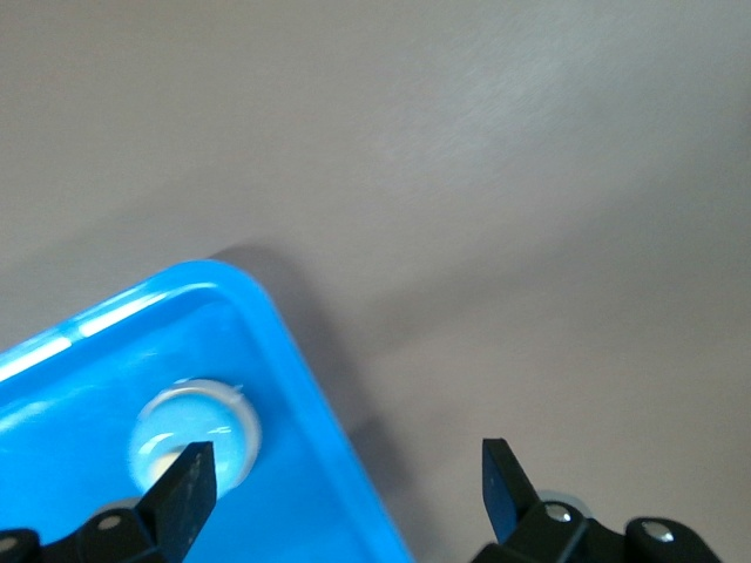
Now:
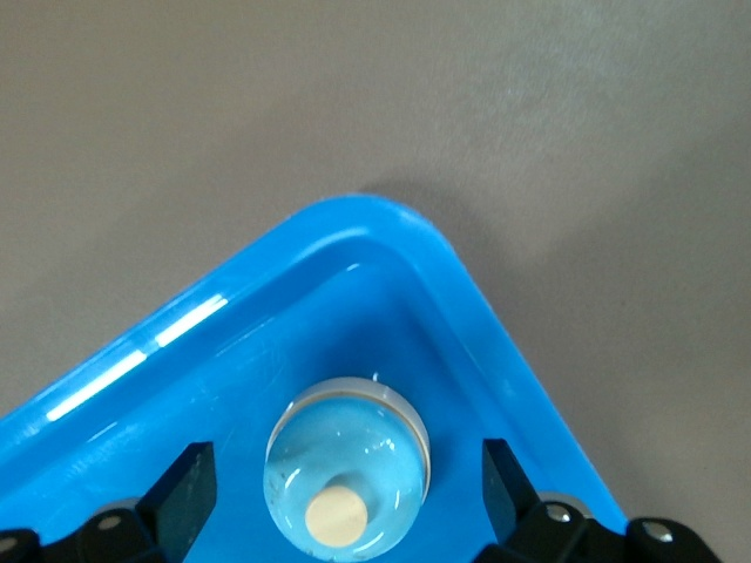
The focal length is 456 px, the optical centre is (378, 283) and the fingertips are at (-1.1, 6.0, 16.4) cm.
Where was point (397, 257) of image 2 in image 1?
[241, 305]
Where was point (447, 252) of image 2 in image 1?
[271, 308]
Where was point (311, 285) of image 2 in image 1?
[189, 311]
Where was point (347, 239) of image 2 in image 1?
[209, 288]
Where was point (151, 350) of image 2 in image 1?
[76, 338]
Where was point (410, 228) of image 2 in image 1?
[248, 288]
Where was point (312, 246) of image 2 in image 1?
[187, 287]
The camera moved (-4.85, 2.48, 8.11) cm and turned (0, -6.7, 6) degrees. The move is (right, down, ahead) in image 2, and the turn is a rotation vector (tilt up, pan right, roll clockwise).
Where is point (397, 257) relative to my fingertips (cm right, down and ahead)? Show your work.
Same point in image 1: (241, 305)
Lens distortion: small
Without the rotation = (241, 305) rotated by (0, 6.7, -6) degrees = (300, 315)
Shift in x = 300 - 397 = -97 px
Pixels from centre = 300 - 378 = -78 px
Depth = (focal length * move right - pixels from centre * move ahead) / shift = (456 * (-4.85) - (-78) * 8.11) / (-97) = (-2211.6 - (-632.58)) / (-97) = -1579.02 / (-97) = 16.3 cm
Right of the camera = (x - centre x) * depth / focal length = (397 - 378) * 16.3 / 456 = 0.7 cm
Down from the camera = (y - centre y) * depth / focal length = (257 - 283) * 16.3 / 456 = -0.9 cm
Offset = (right, down, depth) - fingertips = (0.7, -0.9, 16.3) - (-1.1, 6.0, 16.4) = (1.8, -6.9, -0.1) cm
If I closed now, would that point be between the fingertips? no
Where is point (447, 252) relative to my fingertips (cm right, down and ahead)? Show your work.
Same point in image 1: (271, 308)
Lens distortion: small
Without the rotation = (271, 308) rotated by (0, 6.7, -6) degrees = (329, 316)
Shift in x = 329 - 447 = -118 px
Pixels from centre = 329 - 378 = -49 px
Depth = (focal length * move right - pixels from centre * move ahead) / shift = (456 * (-4.85) - (-49) * 8.11) / (-118) = (-2211.6 - (-397.39)) / (-118) = -1814.21 / (-118) = 15.4 cm
Right of the camera = (x - centre x) * depth / focal length = (447 - 378) * 15.4 / 456 = 2.3 cm
Down from the camera = (y - centre y) * depth / focal length = (252 - 283) * 15.4 / 456 = -1.0 cm
Offset = (right, down, depth) - fingertips = (2.3, -1.0, 15.4) - (-1.1, 6.0, 16.4) = (3.4, -7.0, -1.0) cm
If I closed now, would that point be between the fingertips? no
